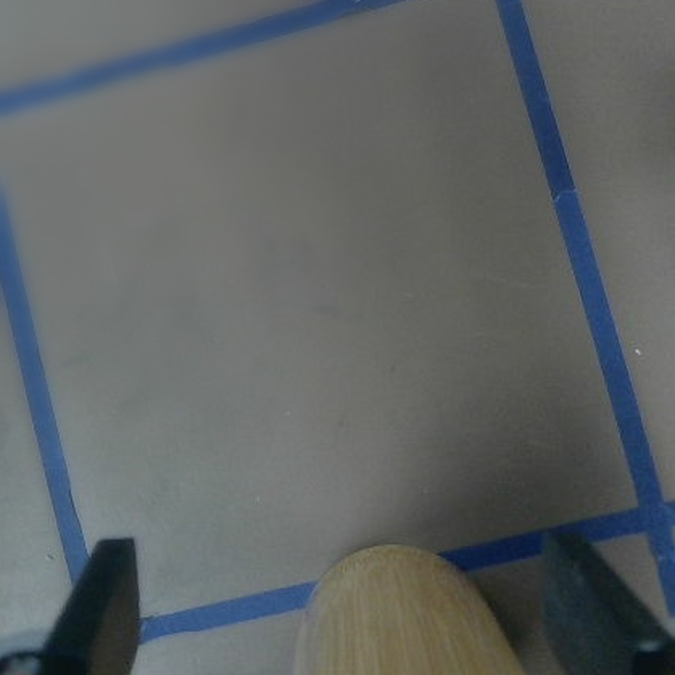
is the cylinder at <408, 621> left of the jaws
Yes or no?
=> no
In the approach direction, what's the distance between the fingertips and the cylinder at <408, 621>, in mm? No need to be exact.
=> 74
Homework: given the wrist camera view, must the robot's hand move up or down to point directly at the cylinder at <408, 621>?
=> down
